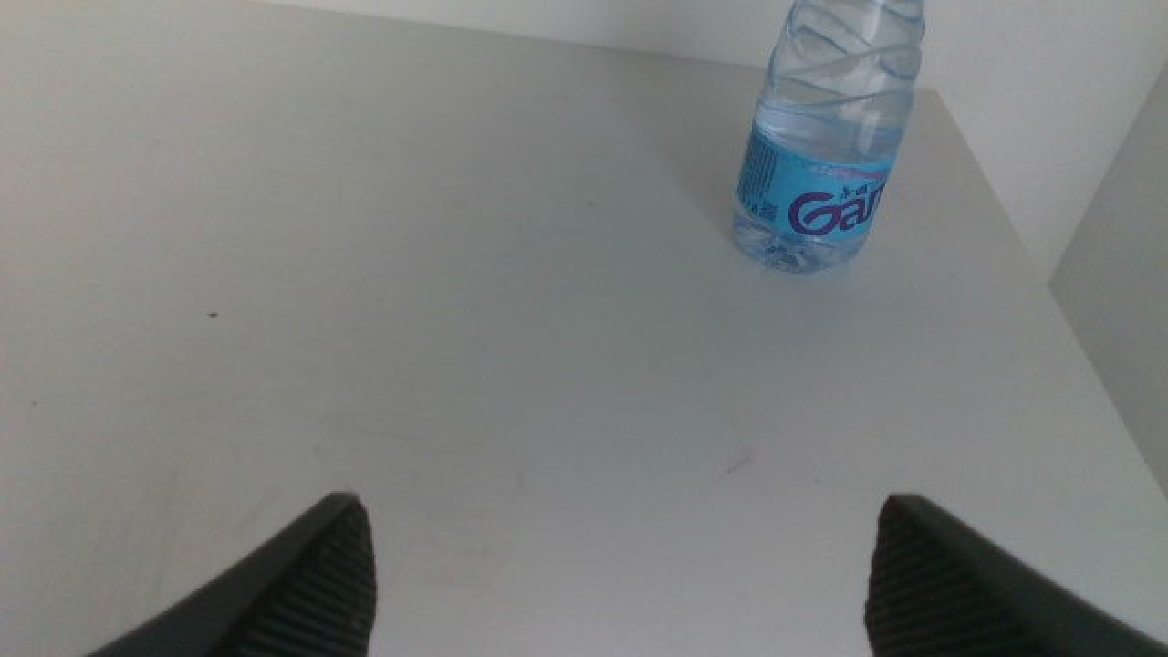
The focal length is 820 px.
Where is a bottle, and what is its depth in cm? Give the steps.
Location: (845, 61)
Opposite edges: (755, 111), (897, 146)
Apparent span = √((897 − 755)² + (146 − 111)²) = 146 px
Actual span ≈ 6.3 cm
Depth = focal length × actual span / apparent span = 820 × 6.3 / 146 = 35.4 cm
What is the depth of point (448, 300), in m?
0.36
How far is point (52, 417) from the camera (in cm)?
28.6
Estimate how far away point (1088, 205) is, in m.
0.62
